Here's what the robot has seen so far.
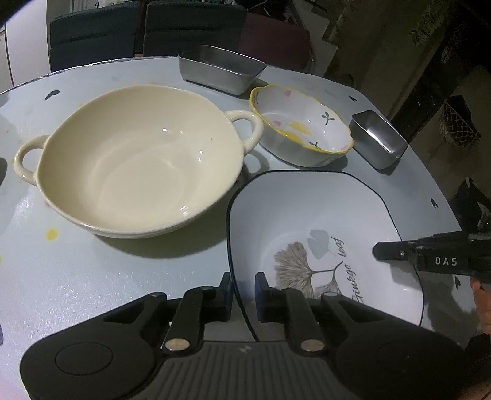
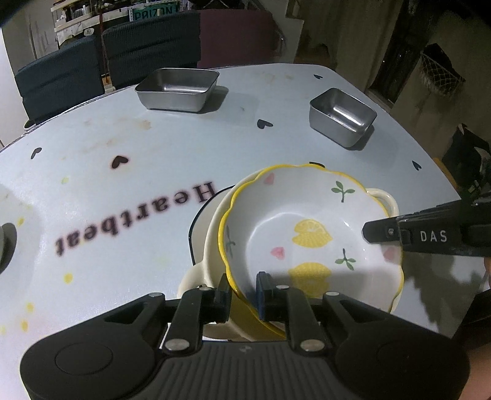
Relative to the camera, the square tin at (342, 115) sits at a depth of 0.397 m.
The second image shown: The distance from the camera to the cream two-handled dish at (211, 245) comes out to 0.161 m.
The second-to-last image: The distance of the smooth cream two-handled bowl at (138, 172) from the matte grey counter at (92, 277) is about 0.109 m.
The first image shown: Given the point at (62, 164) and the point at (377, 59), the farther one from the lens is the point at (377, 59).
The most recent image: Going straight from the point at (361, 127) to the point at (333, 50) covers 2.657 m.
